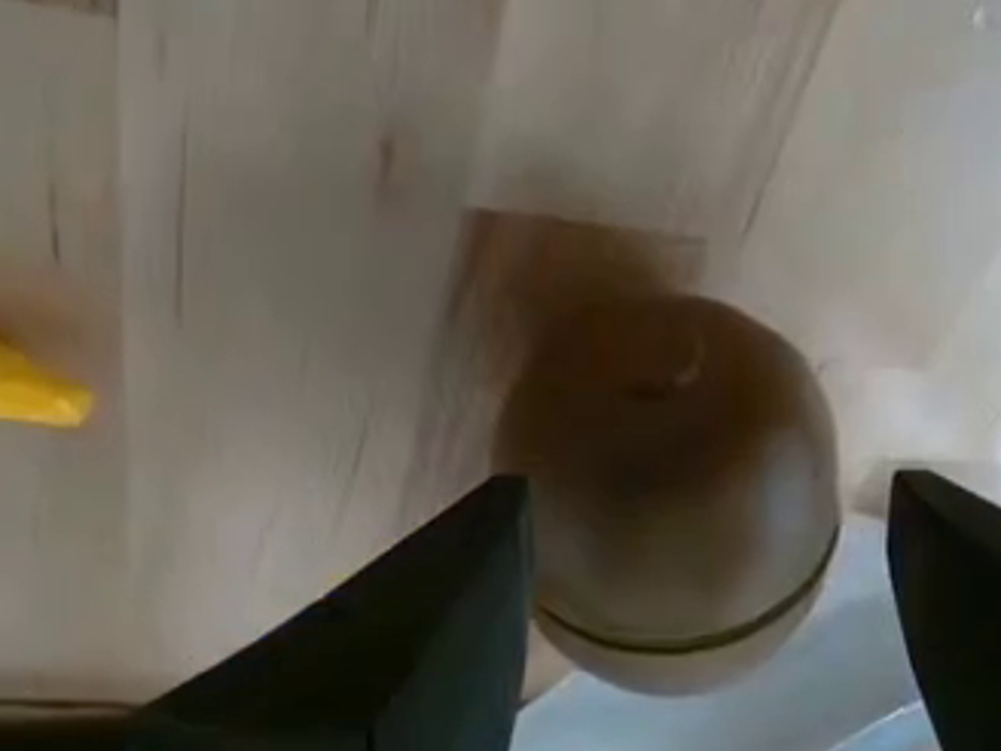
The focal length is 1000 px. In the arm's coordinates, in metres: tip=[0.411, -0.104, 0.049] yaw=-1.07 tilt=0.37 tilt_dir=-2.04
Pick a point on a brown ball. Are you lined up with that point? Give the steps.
Brown ball: at (666, 422)
Spot straight below the gripper: (673, 383)
Offset right in the picture: about -0.002 m
Offset up in the picture: about -0.004 m
Picture right, in the arm's axes = (cos(yaw), sin(yaw)) = (cos(-1.07), sin(-1.07)) = (0.480, -0.877)
Picture up, in the arm's axes = (-sin(yaw), cos(yaw)) = (0.877, 0.480)
Move = offset right * picture right + offset up * picture up = -0.002 * (0.480, -0.877) + (-0.004) * (0.877, 0.480) = (-0.004, 0.000) m
Goal = tip + move = (0.411, -0.104) + (-0.004, 0.000) = (0.407, -0.104) m
Length of the move = sqrt((-0.004)^2 + 0.000^2) = 0.004 m
Lined up (within 0.02 m)? 0.004 < 0.02, so yes
